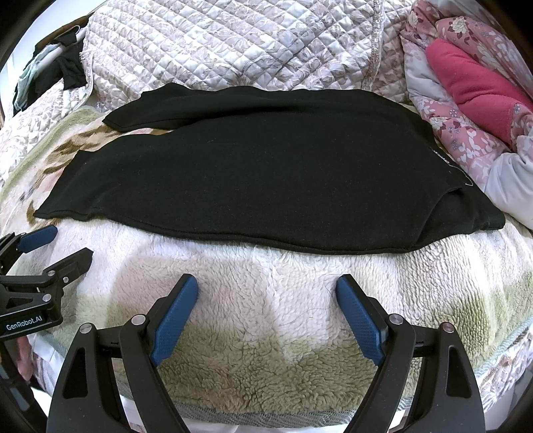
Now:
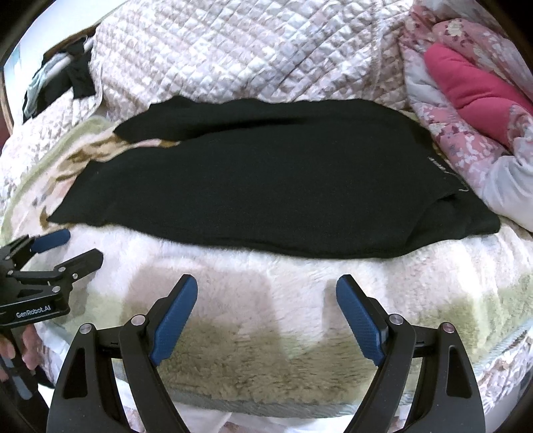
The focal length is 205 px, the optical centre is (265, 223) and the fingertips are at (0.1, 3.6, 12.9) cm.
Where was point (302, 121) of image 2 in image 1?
[301, 110]
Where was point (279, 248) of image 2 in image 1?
[286, 244]
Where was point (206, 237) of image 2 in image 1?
[203, 231]
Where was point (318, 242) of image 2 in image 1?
[319, 242]
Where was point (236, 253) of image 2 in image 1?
[236, 250]
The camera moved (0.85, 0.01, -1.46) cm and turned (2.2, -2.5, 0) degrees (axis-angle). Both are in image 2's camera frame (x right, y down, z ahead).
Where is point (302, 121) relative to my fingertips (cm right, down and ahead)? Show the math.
Same point in image 1: (301, 110)
Lens distortion: too large to triangulate
Estimated depth ≈ 24.5 cm
Right of the camera ≈ 5.0 cm
Down from the camera ≈ -13.5 cm
From the fingertips = (right, down, depth) − fingertips = (5.0, -13.5, 24.5) − (0.1, 3.6, 12.9) = (4.9, -17.1, 11.6) cm
Between the fingers? no
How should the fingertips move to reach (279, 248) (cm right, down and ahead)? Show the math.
Same point in image 1: (286, 244)
Lens distortion: small
With the camera's turn undone = (286, 244) rotated by (-2.2, 2.5, 0) degrees = (295, 252)
Parallax in x = 295 − 279 = 16 px
Pixels from centre = 295 − 265 = 30 px
Depth = (focal length × move right − pixels from centre × move ahead) ÷ parallax = (205 × 0.85 − 30 × (-1.46)) ÷ 16 = (174.25 − (-43.8)) ÷ 16 = 218.05 ÷ 16 = 13.6 cm
Right of the camera = (x − centre x) × depth ÷ focal length = (279 − 265) × 13.6 ÷ 205 = 0.9 cm
Down from the camera = (y − centre y) × depth ÷ focal length = (248 − 223) × 13.6 ÷ 205 = 1.7 cm
From the fingertips = (right, down, depth) − fingertips = (0.9, 1.7, 13.6) − (0.1, 3.6, 12.9) = (0.8, -1.9, 0.7) cm
Between the fingers? maybe
